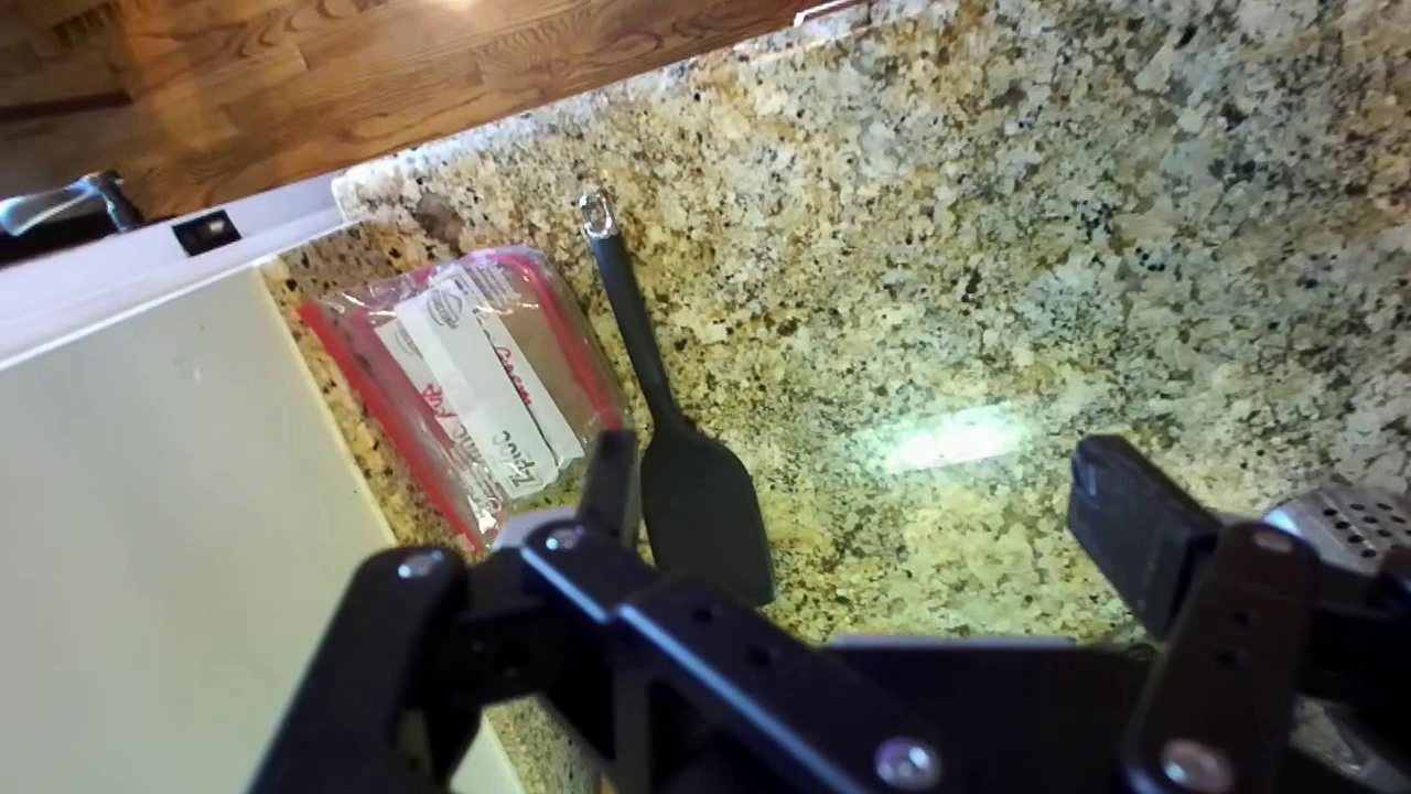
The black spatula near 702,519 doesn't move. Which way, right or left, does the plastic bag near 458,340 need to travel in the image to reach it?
Right
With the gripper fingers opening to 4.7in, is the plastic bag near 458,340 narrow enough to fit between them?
No
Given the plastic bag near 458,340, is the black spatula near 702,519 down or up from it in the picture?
Down
